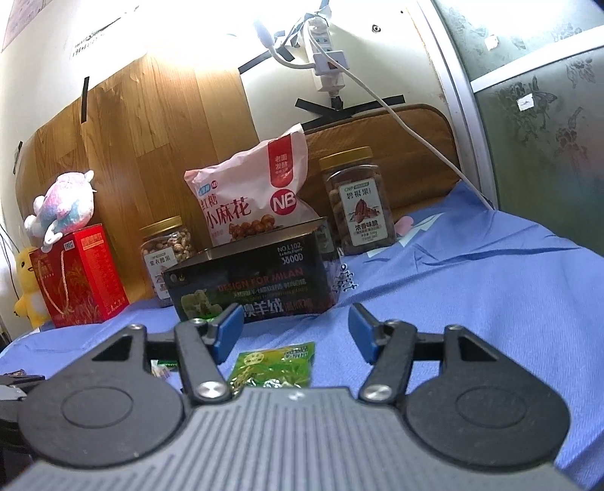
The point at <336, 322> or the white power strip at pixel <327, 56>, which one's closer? point at <336, 322>
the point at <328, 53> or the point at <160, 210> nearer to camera point at <328, 53>
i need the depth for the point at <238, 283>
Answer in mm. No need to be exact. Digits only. 302
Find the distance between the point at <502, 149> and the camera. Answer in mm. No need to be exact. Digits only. 387
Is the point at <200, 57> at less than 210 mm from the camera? no
